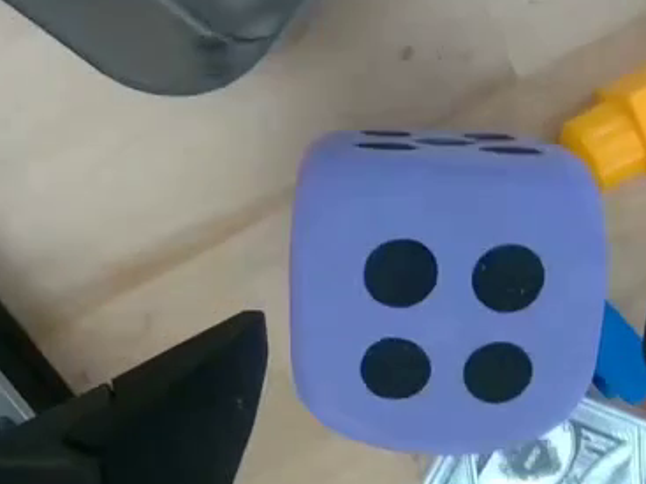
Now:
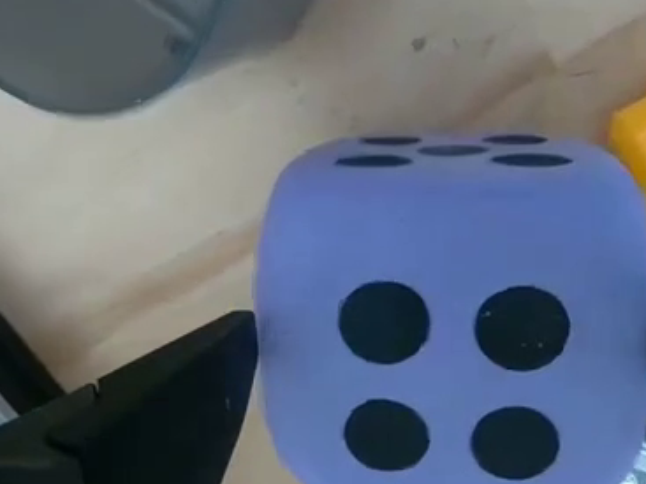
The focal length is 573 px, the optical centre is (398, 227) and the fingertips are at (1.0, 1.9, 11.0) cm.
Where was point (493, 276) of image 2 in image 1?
[488, 235]
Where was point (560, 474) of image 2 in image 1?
[531, 398]
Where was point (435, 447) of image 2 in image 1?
[435, 378]
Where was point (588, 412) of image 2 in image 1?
[556, 348]
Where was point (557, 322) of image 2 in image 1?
[536, 274]
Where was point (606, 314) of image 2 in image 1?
[573, 270]
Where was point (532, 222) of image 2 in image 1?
[518, 195]
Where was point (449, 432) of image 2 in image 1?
[447, 364]
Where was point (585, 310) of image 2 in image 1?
[557, 267]
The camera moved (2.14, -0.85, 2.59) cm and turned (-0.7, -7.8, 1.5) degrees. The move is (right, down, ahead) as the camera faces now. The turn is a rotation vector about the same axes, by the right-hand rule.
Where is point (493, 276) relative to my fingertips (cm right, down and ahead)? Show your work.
Same point in image 1: (488, 235)
Lens distortion: small
With the camera's turn undone = (488, 235) rotated by (0.7, 7.8, -1.5) degrees = (570, 225)
Shift in x = 570 - 493 = 77 px
Pixels from centre = 570 - 398 = 172 px
Depth = (focal length × move right - pixels from centre × move ahead) / shift = (573 × 2.14 - 172 × 2.59) / 77 = (1226.22 - 445.48) / 77 = 780.74 / 77 = 10.1 cm
Right of the camera = (x - centre x) × depth / focal length = (493 - 398) × 10.1 / 573 = 1.7 cm
Down from the camera = (y - centre y) × depth / focal length = (276 - 227) × 10.1 / 573 = 0.9 cm
Offset = (right, down, depth) - fingertips = (1.7, 0.9, 10.1) - (1.0, 1.9, 11.0) = (0.7, -1.0, -0.9) cm
Between the fingers? maybe
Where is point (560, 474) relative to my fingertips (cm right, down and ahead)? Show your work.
Same point in image 1: (531, 398)
Lens distortion: small
With the camera's turn undone = (531, 398) rotated by (0.7, 7.8, -1.5) degrees = (620, 393)
Shift in y = 393 - 474 = -81 px
Pixels from centre = 393 - 227 = 166 px
Depth = (focal length × move down - pixels from centre × move ahead) / shift = (573 × (-0.85) - 166 × 2.59) / (-81) = (-487.05 - 429.94) / (-81) = -916.99 / (-81) = 11.3 cm
Right of the camera = (x - centre x) × depth / focal length = (560 - 398) × 11.3 / 573 = 3.2 cm
Down from the camera = (y - centre y) × depth / focal length = (474 - 227) × 11.3 / 573 = 4.9 cm
Offset = (right, down, depth) - fingertips = (3.2, 4.9, 11.3) - (1.0, 1.9, 11.0) = (2.2, 3.0, 0.3) cm
Between the fingers? no
